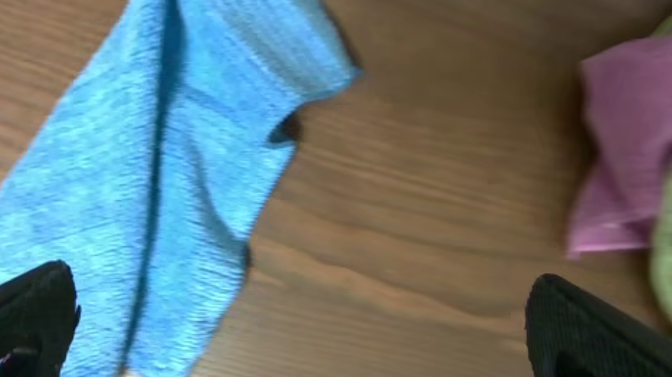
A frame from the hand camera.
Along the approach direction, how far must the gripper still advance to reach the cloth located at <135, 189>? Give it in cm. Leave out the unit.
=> 15.5
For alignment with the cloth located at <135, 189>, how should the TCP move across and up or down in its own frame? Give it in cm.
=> 9.4 left and 6.7 down
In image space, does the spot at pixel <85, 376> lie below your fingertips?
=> yes
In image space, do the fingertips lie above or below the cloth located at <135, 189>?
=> below
